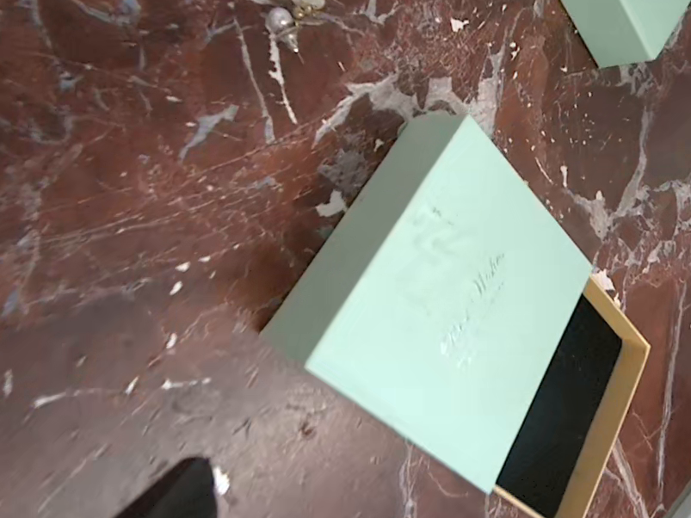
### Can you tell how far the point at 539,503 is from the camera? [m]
0.245 meters

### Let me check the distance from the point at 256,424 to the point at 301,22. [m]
0.127 meters

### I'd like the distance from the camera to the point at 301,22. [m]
0.203 meters

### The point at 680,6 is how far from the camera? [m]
0.246 meters

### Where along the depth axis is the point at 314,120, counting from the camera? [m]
0.210 meters

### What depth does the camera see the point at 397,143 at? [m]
0.223 meters

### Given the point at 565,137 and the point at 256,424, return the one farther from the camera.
The point at 565,137

